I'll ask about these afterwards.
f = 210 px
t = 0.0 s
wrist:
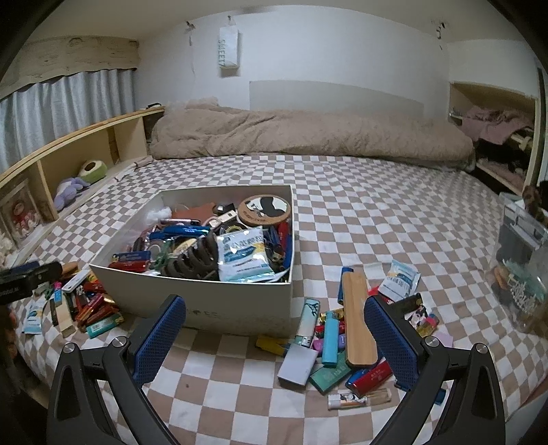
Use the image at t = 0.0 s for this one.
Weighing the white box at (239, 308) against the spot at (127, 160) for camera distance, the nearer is the white box at (239, 308).
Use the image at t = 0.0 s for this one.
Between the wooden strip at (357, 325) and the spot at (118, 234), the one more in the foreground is the wooden strip at (357, 325).
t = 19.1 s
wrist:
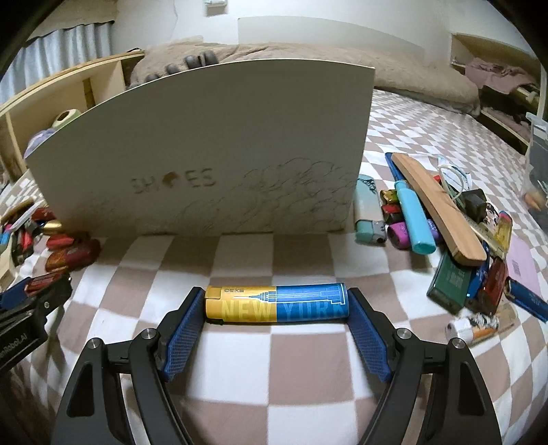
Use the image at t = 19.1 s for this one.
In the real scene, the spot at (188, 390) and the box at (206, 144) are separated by 13.3 cm, point to point.
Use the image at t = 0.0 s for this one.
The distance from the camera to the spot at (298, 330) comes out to 26.5 cm.
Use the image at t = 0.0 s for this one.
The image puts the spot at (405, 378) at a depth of 5.6 cm.
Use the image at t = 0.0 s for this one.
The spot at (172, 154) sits 96.6 cm from the camera.
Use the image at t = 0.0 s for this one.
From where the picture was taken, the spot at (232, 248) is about 27.5 cm away.
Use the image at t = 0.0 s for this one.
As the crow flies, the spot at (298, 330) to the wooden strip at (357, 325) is 8.1 cm.
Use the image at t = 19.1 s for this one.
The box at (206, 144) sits 10.9 cm from the camera.
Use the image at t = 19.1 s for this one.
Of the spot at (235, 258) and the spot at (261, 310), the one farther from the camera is the spot at (235, 258).
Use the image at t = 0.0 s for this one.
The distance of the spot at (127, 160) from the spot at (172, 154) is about 35.4 cm.
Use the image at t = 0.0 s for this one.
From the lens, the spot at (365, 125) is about 86.7 cm away.
